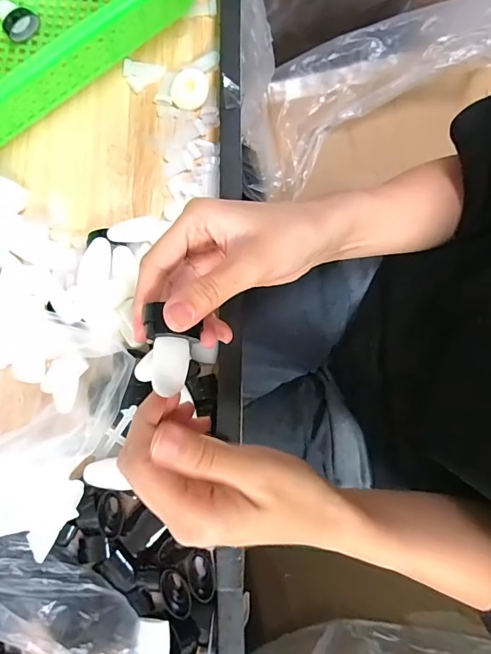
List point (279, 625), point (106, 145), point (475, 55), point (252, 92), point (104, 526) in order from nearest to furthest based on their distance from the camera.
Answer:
1. point (104, 526)
2. point (106, 145)
3. point (252, 92)
4. point (475, 55)
5. point (279, 625)

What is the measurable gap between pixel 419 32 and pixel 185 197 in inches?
16.39

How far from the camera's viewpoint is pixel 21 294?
34.1 cm

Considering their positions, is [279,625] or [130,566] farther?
[279,625]

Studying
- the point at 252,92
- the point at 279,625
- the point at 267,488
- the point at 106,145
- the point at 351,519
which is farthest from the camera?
the point at 279,625

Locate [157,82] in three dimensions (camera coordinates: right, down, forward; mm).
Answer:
(-92, -245, 398)

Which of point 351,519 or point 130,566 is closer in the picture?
point 351,519

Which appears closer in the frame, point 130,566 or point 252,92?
point 130,566

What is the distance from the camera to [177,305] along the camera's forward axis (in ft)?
0.704

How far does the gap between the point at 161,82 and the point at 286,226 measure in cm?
27.1

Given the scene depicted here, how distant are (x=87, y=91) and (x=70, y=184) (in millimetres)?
105

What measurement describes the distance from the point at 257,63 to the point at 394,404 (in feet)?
1.332

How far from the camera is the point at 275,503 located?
21.3 centimetres

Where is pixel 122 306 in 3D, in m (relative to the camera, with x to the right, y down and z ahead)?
(-0.105, -0.019, 0.336)

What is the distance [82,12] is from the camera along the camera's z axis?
1.333ft

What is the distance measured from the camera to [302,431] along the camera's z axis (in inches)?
17.78

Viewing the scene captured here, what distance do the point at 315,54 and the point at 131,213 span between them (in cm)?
36.7

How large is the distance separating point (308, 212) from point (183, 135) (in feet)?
0.678

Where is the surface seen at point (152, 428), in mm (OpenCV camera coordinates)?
(-51, 51, 218)

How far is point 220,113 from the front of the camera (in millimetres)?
382

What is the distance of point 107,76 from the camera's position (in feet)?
1.320

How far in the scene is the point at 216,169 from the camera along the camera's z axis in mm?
381

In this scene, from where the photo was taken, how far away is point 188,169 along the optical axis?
386 millimetres
